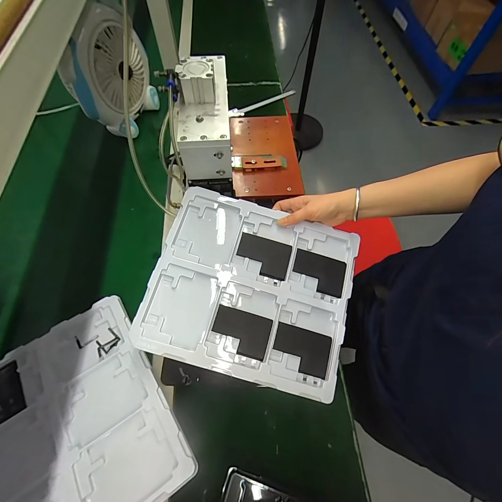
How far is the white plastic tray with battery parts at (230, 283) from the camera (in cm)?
44.7
